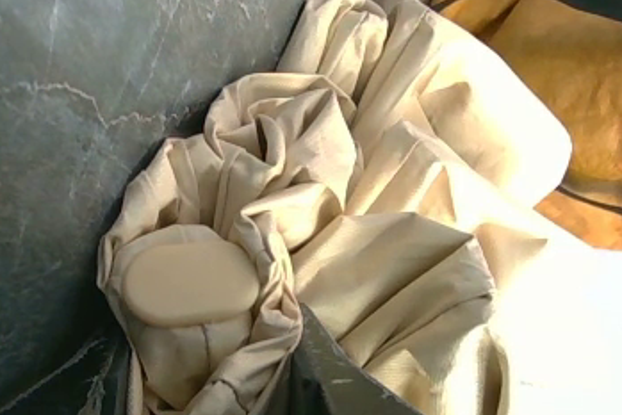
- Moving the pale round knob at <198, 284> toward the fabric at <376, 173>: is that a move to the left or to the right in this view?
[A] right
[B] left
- A
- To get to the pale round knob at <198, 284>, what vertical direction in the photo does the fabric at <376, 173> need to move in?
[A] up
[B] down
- B
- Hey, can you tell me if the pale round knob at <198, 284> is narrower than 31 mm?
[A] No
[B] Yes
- B
